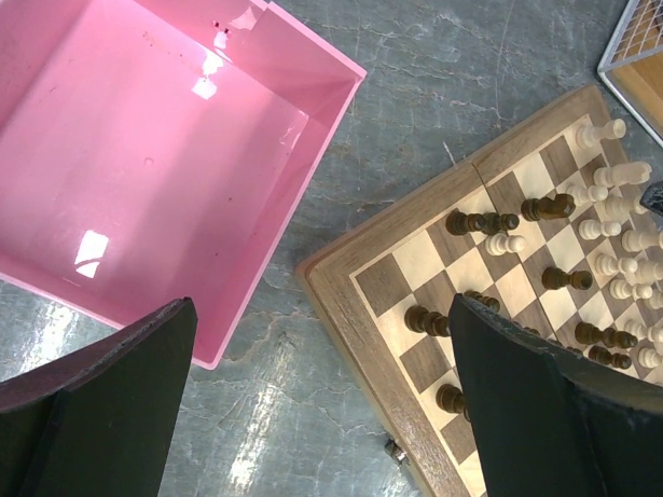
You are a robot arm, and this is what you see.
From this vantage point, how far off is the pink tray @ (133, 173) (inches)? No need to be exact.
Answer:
Roughly 10 in from the viewpoint.
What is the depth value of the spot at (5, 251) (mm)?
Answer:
That's 239 mm.
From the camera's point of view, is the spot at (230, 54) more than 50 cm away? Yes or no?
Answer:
No
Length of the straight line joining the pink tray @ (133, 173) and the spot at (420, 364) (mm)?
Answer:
It's about 214 mm.
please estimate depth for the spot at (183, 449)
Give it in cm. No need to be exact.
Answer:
Estimated at 28 cm.
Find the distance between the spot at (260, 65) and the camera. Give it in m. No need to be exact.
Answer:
The spot at (260, 65) sits about 0.27 m away.
